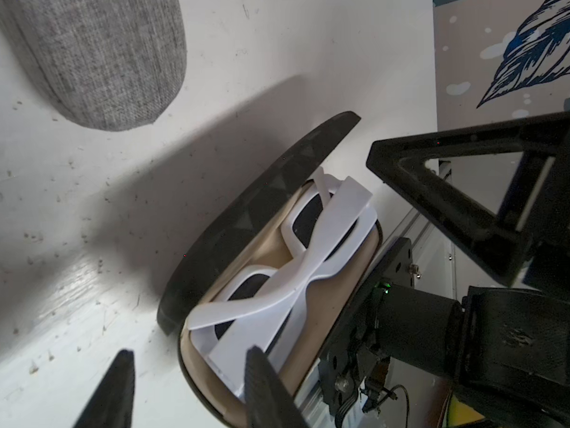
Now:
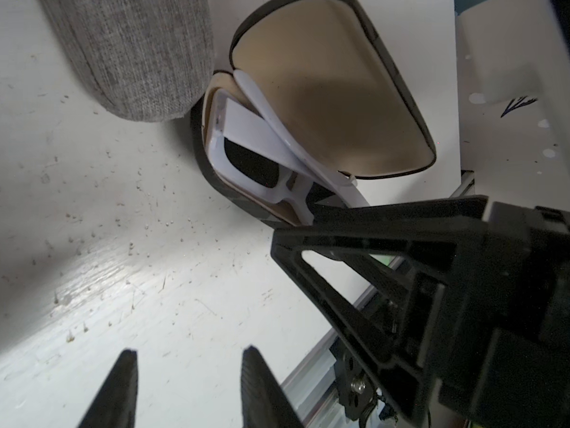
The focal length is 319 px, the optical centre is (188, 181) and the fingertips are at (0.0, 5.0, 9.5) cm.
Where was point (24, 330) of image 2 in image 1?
out of view
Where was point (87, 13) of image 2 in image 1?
[33, 11]
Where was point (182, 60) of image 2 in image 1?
[149, 62]
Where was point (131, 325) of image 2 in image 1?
[102, 348]
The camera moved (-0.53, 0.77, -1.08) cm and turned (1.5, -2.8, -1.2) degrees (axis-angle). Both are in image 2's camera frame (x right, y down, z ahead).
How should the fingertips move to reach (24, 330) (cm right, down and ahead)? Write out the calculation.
Match in image 1: out of view, so can't triangulate
Estimated depth ≈ 12.4 cm
Right of the camera ≈ -6.4 cm
Down from the camera ≈ 5.4 cm
From the fingertips = (right, down, depth) − fingertips = (-6.4, 5.4, 12.4) − (0.0, 5.0, 9.5) = (-6.4, 0.4, 2.9) cm
Between the fingers? no
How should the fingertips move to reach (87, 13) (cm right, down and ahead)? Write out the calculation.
Match in image 1: (33, 11)
Lens distortion: small
Corrected for the turn = (33, 11) rotated by (-1.5, 2.8, 1.2) degrees = (57, 22)
Disparity in x = 57 − 87 = -30 px
Pixels from centre = 57 − 188 = -131 px
Depth = (focal length × move right − pixels from centre × move ahead) / disparity = (319 × (-0.53) − (-131) × (-1.08)) / (-30) = (-169.07 − 141.48) / (-30) = -310.55 / (-30) = 10.4 cm
Right of the camera ≈ -3.3 cm
Down from the camera ≈ -5.1 cm
From the fingertips = (right, down, depth) − fingertips = (-3.3, -5.1, 10.4) − (0.0, 5.0, 9.5) = (-3.3, -10.1, 0.9) cm
Between the fingers? no
